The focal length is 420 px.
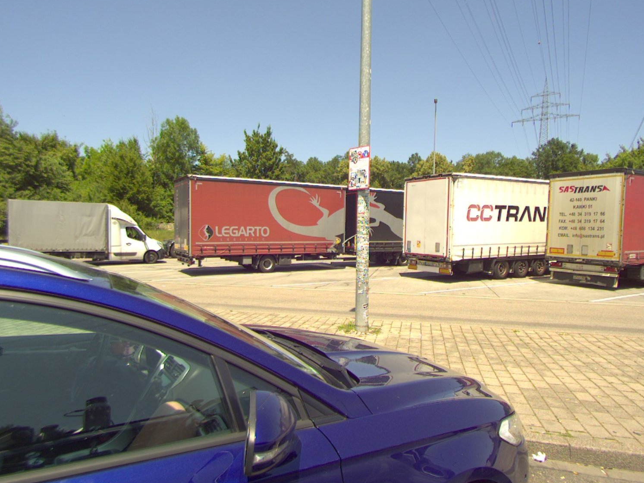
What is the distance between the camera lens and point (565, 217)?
16.1 m

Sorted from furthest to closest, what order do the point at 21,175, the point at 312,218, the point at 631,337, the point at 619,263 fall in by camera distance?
the point at 21,175
the point at 312,218
the point at 619,263
the point at 631,337

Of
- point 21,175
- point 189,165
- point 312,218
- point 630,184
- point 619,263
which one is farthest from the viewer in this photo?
point 189,165

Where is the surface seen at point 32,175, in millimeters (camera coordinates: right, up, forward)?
(-24967, 5476, 35834)

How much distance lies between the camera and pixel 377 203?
22442 millimetres

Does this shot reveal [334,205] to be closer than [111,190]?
Yes

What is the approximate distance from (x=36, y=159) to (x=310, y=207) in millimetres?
29380

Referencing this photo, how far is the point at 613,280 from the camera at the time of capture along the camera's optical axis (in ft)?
55.7

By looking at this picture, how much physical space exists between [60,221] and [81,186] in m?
20.0

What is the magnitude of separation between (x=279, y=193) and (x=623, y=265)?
13.7 meters

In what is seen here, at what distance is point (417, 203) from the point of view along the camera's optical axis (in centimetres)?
1727

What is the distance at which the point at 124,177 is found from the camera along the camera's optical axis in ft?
119

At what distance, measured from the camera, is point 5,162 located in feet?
119

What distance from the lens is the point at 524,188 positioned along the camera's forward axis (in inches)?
721

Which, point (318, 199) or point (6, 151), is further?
point (6, 151)

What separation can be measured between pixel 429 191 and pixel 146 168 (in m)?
31.0

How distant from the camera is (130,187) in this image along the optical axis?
1418 inches

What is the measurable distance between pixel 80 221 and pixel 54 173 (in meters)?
22.2

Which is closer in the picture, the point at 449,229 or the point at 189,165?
the point at 449,229

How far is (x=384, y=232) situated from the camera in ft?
74.5

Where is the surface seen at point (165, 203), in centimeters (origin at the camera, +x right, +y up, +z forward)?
(-1486, 349, 3980)

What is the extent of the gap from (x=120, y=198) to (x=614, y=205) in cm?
3449

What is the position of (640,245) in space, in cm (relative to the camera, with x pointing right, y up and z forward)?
(1125, -15, 1545)
